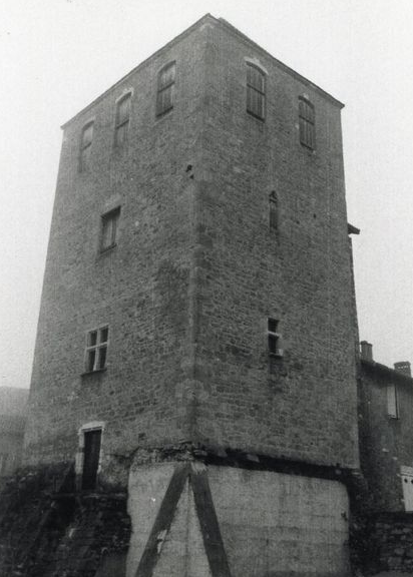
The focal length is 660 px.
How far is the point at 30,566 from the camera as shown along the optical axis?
48.7 ft

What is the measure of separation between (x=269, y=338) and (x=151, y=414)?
3.81m

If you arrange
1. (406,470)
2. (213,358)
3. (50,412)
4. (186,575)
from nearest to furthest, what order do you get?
(186,575)
(213,358)
(50,412)
(406,470)

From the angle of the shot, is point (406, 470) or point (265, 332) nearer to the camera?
point (265, 332)

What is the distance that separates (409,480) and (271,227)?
35.7 feet

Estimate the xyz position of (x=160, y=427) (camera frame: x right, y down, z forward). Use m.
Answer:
(-1.06, 3.23, 15.27)

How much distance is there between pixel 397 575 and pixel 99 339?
986 cm

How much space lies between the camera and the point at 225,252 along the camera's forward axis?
16.9m

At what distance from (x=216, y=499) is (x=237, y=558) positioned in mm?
1382

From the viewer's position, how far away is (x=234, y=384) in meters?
15.8

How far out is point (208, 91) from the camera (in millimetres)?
18225

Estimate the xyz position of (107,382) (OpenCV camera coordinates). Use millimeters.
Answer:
(-2623, 2488, 17417)

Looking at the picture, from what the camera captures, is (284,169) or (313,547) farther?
(284,169)

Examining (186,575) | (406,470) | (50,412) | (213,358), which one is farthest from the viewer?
(406,470)

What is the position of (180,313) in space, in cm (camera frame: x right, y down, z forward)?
(-62, 59, 1589)

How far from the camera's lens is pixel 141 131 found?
19941 millimetres

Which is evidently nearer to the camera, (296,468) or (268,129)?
(296,468)

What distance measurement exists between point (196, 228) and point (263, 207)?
288 cm

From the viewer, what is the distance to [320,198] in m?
20.6

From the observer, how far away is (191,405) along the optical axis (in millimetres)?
14729

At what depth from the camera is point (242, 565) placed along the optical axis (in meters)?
14.5

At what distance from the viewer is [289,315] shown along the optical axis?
18.0m

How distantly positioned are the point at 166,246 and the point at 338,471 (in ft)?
24.7
